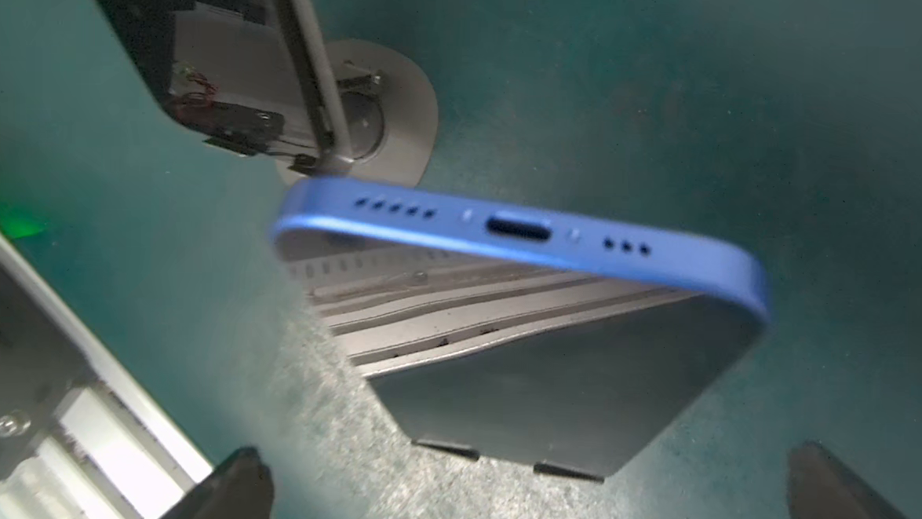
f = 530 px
Prompt: For the fingers to point straight at the phone at (537, 333), how much horizontal and vertical travel is needed? No need to be exact.
Response: 0 centimeters right, 3 centimeters up.

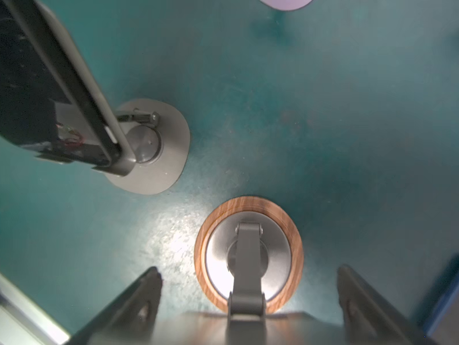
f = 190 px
Prompt: For the fingers to point straight at the black phone at (26, 91), how much horizontal and vertical travel is needed? No need to be exact.
Response: 9 centimeters left, 8 centimeters up.

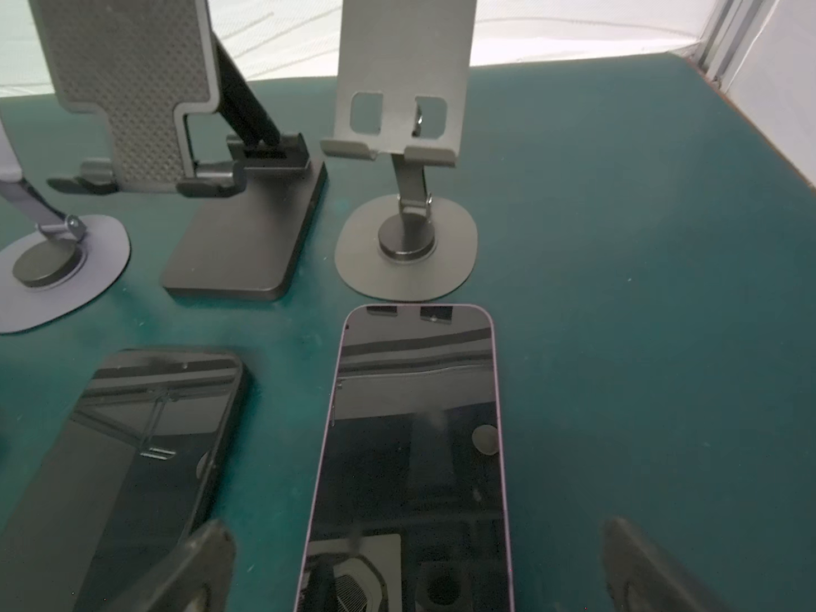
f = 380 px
Prompt: For the fingers to point straight at the grey stand at (140, 63), how much horizontal and vertical travel is needed? No need to be exact.
Response: 10 centimeters left, 11 centimeters up.

